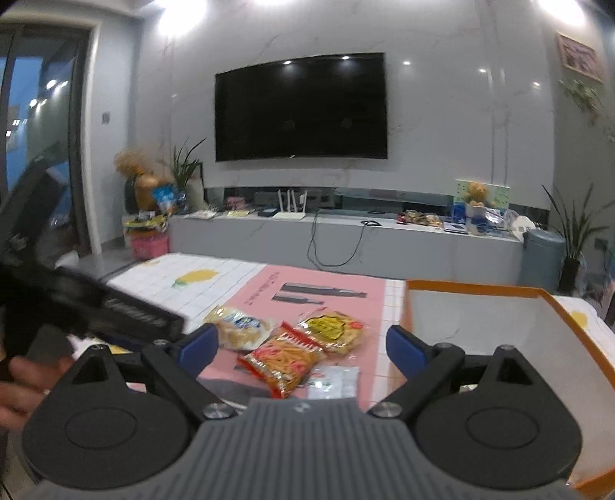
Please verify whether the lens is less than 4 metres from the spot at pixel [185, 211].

Yes

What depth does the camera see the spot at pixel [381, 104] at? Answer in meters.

1.45

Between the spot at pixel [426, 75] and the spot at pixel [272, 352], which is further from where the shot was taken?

spot at pixel [426, 75]

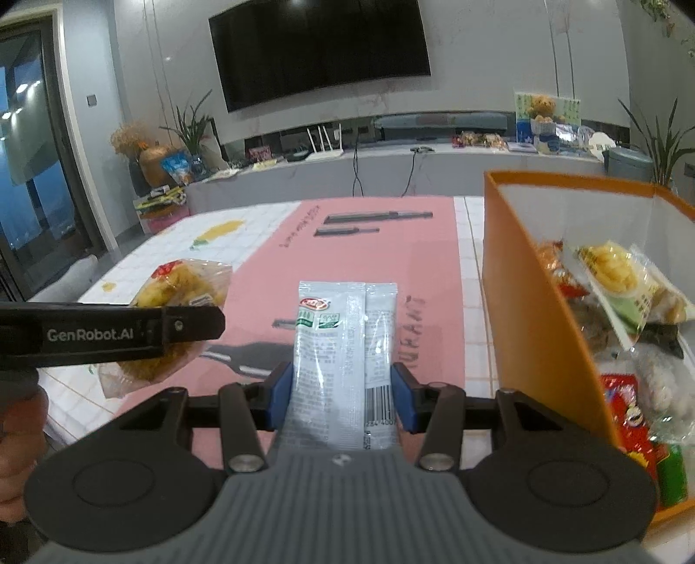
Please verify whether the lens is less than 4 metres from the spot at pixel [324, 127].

Yes

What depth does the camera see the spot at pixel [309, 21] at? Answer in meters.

1.23

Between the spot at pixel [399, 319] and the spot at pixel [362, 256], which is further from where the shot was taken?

spot at pixel [362, 256]

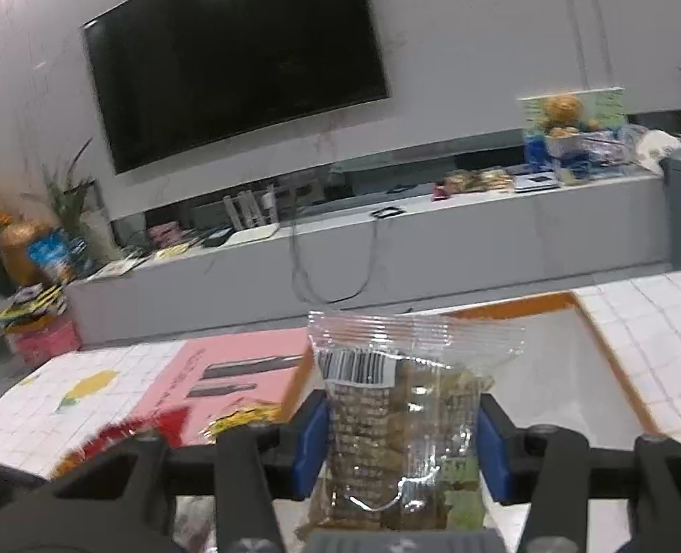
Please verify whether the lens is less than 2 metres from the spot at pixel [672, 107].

Yes

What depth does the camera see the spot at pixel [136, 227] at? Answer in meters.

2.21

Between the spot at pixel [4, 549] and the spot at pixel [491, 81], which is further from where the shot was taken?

spot at pixel [491, 81]

